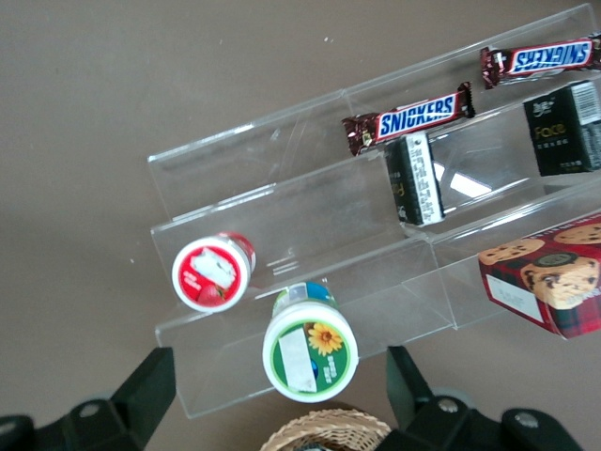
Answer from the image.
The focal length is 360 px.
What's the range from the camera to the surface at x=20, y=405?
43.1 cm
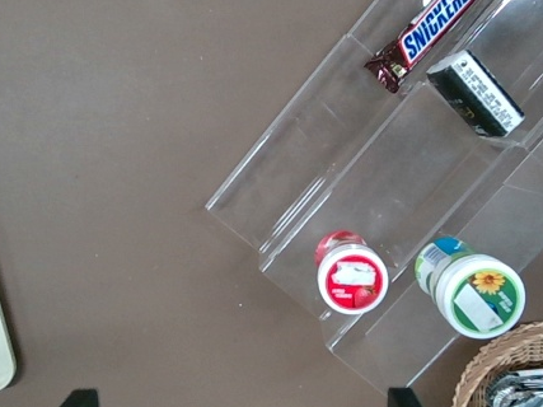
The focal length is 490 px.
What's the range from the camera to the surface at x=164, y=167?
54.4 cm
